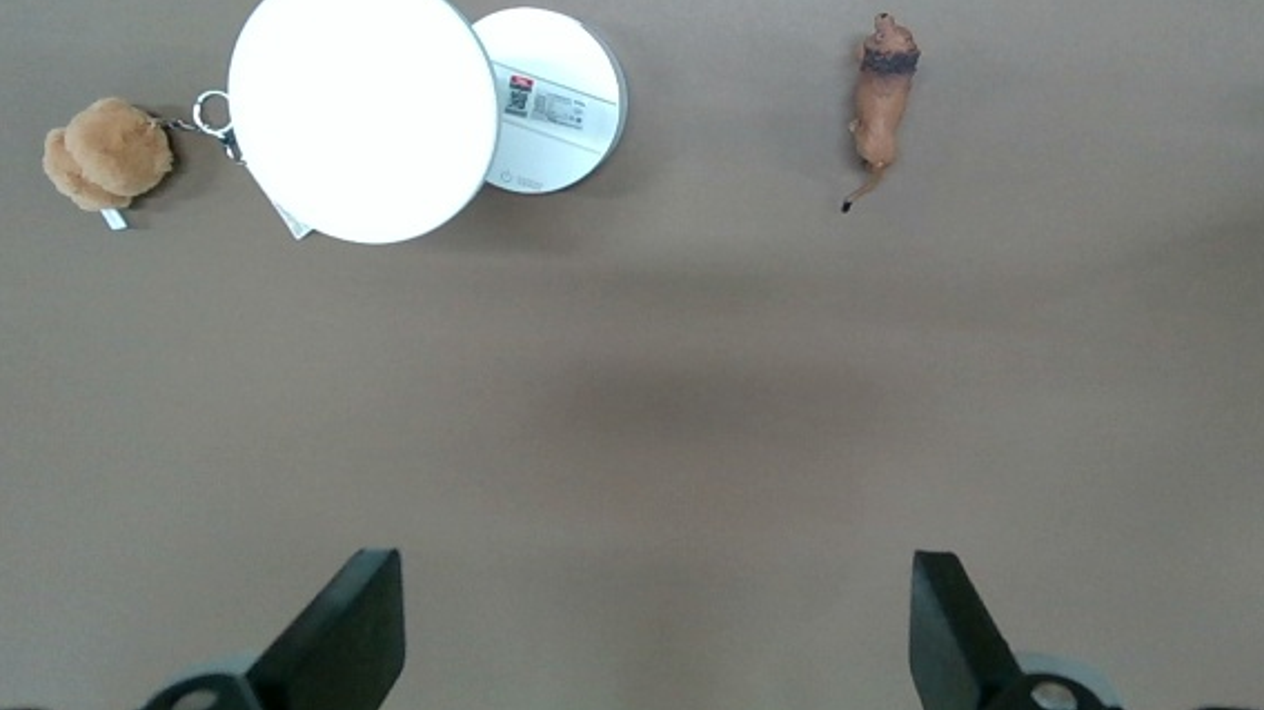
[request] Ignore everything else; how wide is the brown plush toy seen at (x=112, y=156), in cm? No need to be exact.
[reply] To fit around the brown plush toy seen at (x=112, y=156), the fingers should spread 7cm.
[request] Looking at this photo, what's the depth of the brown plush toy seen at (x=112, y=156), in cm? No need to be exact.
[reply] The z-distance from the camera to the brown plush toy seen at (x=112, y=156) is 55cm.
